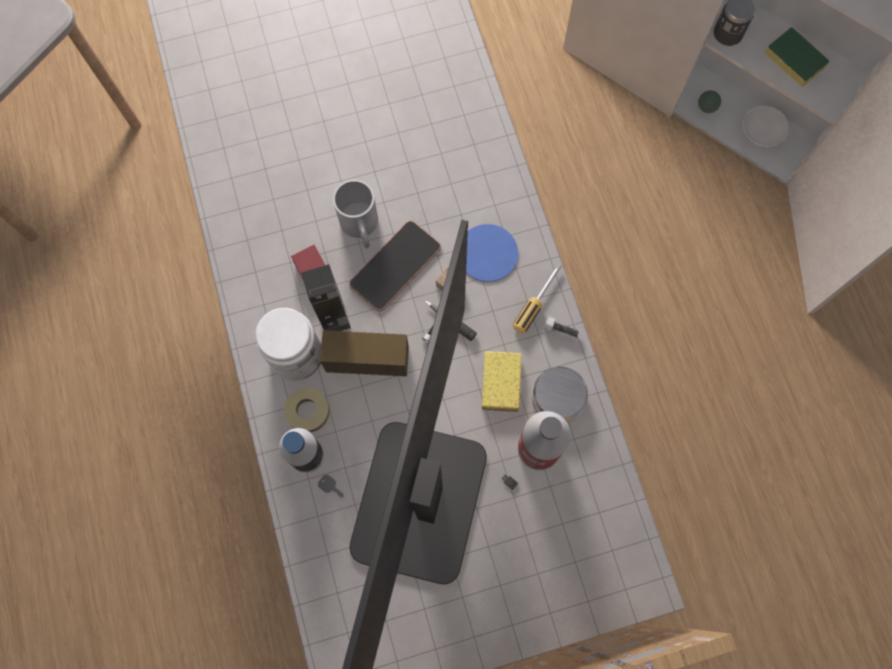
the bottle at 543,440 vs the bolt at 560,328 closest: bottle
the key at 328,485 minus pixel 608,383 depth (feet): -2.5
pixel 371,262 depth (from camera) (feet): 4.9
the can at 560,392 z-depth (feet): 4.6
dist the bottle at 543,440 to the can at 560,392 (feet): 0.5
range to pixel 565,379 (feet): 4.6
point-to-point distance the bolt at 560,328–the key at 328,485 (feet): 1.4
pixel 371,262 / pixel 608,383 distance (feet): 2.8
